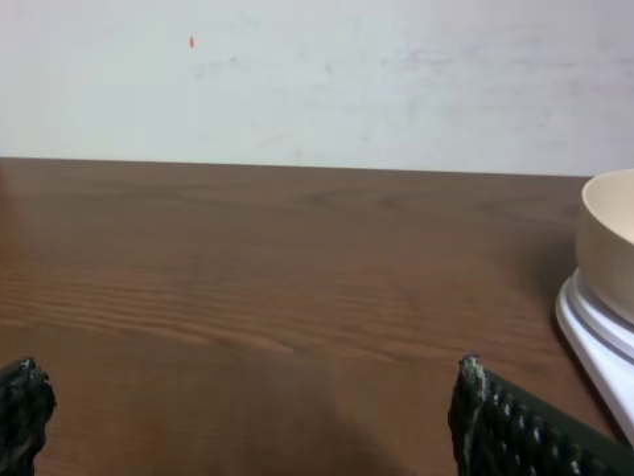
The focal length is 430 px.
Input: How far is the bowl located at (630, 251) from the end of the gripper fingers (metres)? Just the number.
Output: 0.268
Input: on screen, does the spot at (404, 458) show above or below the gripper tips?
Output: below
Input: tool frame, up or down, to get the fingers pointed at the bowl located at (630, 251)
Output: down
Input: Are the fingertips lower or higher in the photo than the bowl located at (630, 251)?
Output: lower
